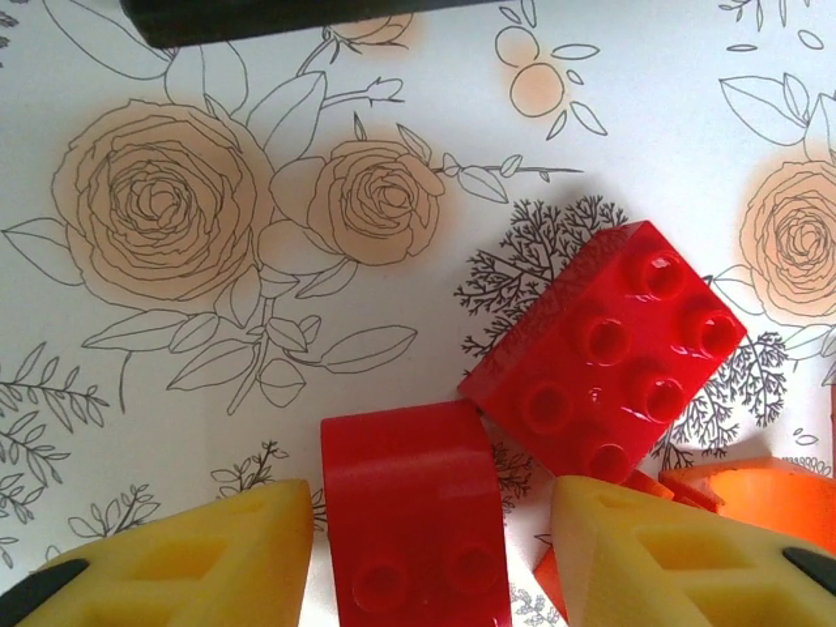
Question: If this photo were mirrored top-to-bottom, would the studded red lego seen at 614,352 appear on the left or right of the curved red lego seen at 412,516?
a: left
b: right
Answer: b

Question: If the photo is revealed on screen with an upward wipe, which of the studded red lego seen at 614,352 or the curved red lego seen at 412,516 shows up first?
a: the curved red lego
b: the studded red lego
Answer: a

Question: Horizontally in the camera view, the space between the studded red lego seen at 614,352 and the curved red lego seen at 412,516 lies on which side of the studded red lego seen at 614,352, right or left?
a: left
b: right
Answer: a

